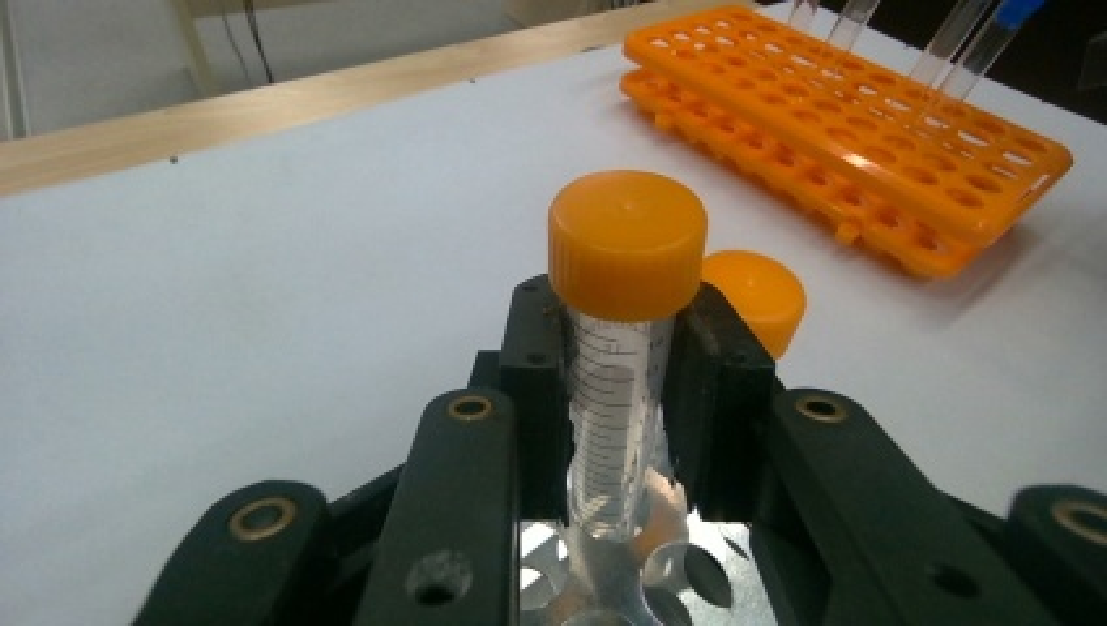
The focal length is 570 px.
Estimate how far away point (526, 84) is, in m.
0.418
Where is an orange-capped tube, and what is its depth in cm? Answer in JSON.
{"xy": [627, 217], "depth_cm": 8.3}
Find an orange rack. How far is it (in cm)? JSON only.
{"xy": [920, 173], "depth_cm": 28.8}
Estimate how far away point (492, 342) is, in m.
0.252
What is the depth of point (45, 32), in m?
1.917
